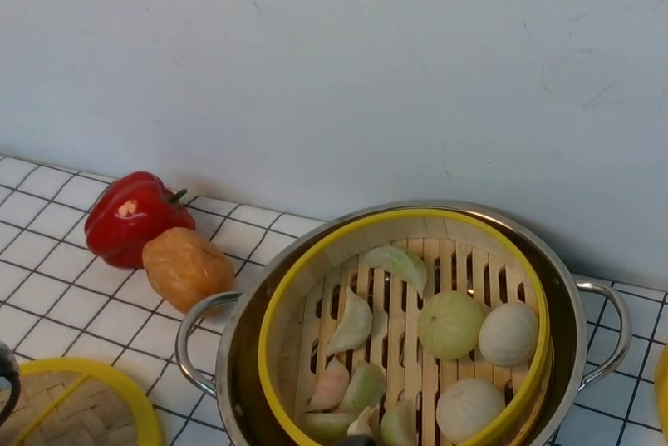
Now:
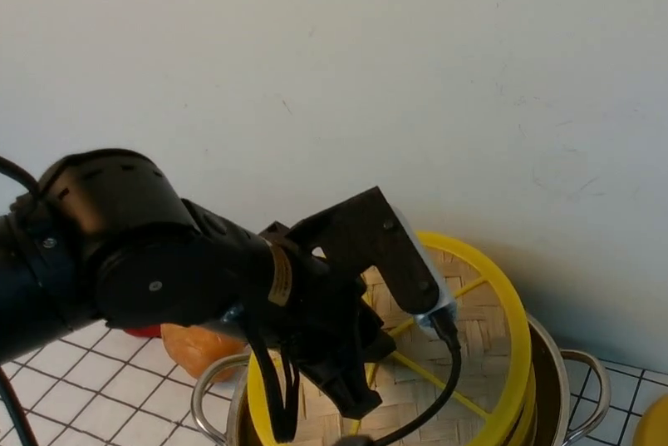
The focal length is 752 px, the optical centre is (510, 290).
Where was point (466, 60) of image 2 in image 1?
out of view
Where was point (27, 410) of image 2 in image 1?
[11, 352]
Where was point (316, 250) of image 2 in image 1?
moved
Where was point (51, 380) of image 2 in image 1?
[33, 318]
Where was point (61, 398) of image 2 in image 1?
[45, 338]
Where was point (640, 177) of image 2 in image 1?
[666, 82]
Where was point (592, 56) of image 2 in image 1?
out of view
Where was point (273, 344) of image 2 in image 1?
moved
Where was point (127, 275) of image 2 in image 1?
moved
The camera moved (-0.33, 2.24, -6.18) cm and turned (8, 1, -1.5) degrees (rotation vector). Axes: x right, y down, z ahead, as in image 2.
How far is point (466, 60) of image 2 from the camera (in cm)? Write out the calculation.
Match in image 1: out of view, so can't triangulate
Depth ~ 55.3 cm
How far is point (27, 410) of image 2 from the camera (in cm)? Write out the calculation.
Match in image 1: (11, 352)
Lens distortion: small
Without the rotation = (11, 352) rotated by (-8, -1, 1.5) degrees = (-22, 447)
Disparity in x = -22 - 27 = -49 px
Pixels from centre = -22 - 510 = -532 px
Depth = (focal length * move right - pixels from centre * move ahead) / disparity = (752 * (-0.33) - (-532) * (-6.18)) / (-49) = (-248.16 - 3287.76) / (-49) = -3535.92 / (-49) = 72.2 cm
